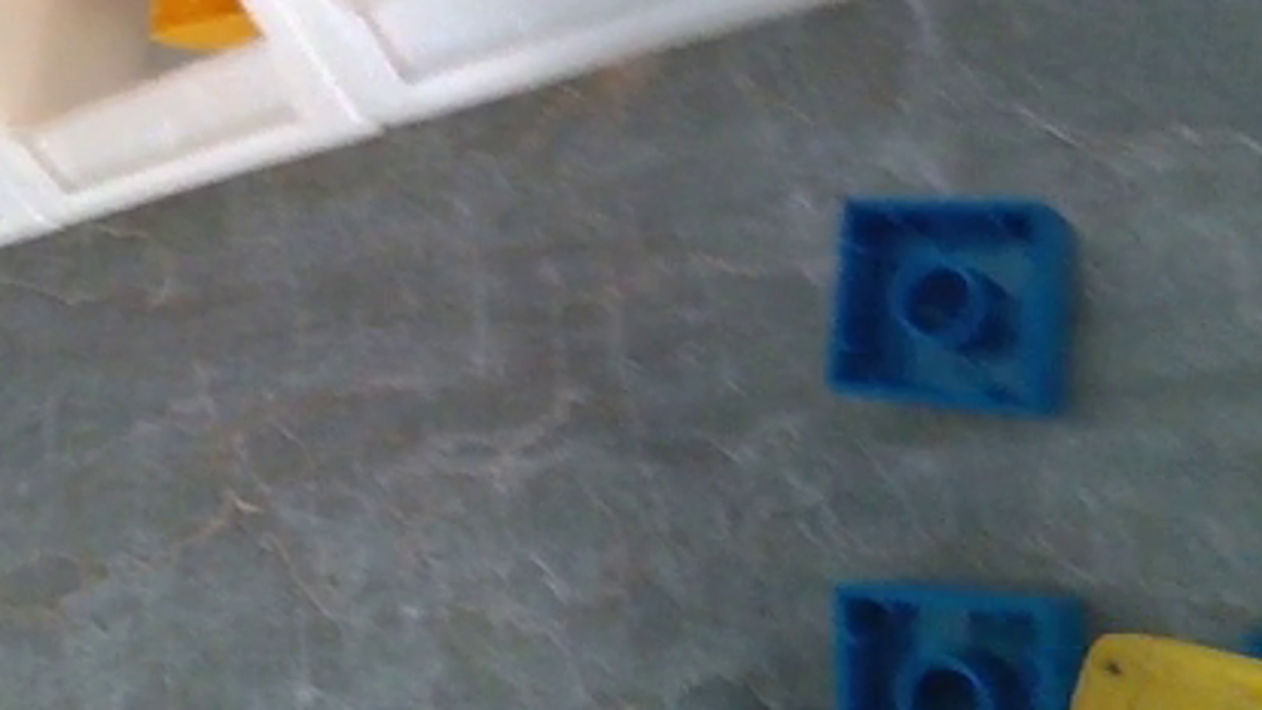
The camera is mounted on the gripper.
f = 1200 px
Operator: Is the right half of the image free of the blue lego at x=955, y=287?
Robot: no
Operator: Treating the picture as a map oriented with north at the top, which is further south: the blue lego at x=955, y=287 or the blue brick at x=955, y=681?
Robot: the blue brick
